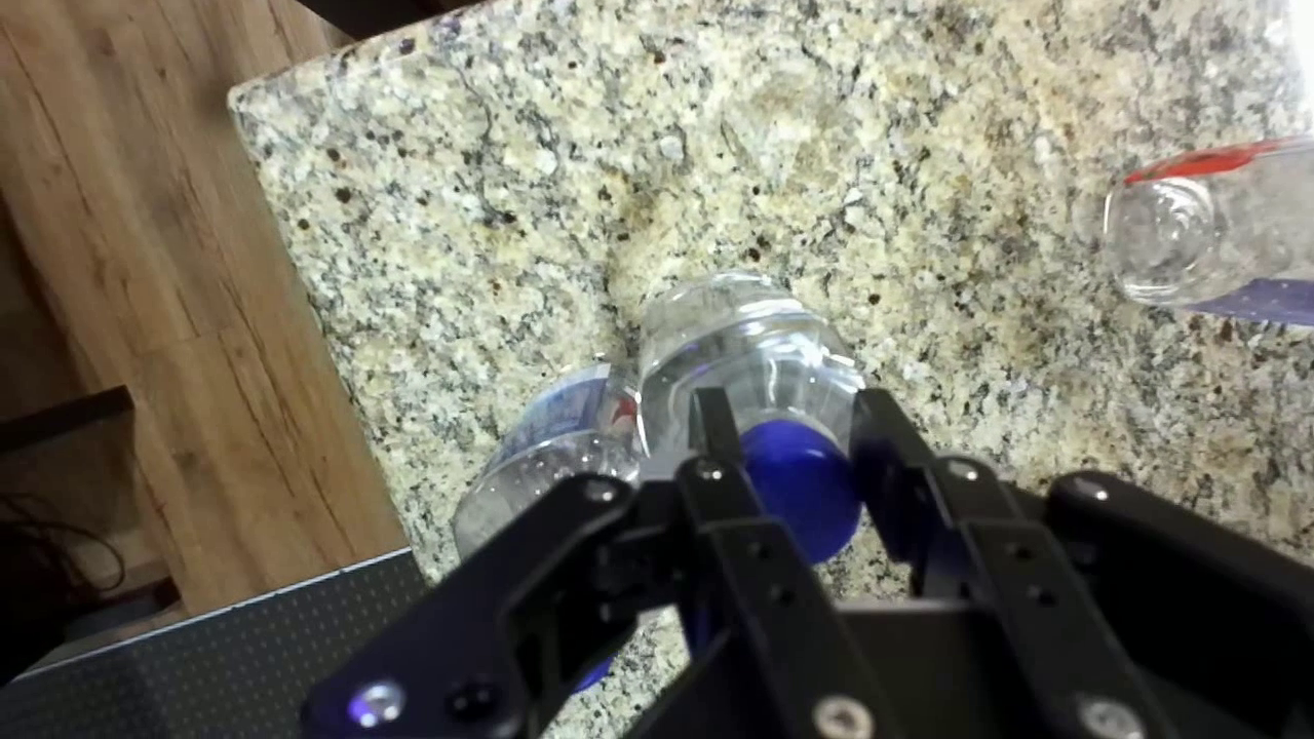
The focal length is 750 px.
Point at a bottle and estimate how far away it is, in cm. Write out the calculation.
Position in the image: (1206, 214)
Edges: (1208, 150), (1208, 311)
Size in the image = 311 − 150 = 161 px
True size ≈ 6.2 cm
Distance = focal length × true size / size in the image = 750 × 6.2 / 161 = 28.9 cm
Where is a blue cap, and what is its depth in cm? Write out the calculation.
Position in the image: (796, 463)
Edges: (756, 426), (852, 536)
Size in the image = √((852 − 756)² + (536 − 426)²) = 146 px
True size ≈ 3.1 cm
Distance = focal length × true size / size in the image = 750 × 3.1 / 146 = 15.9 cm
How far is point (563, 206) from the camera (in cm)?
33.2
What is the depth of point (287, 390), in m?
1.19
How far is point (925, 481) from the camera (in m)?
0.13
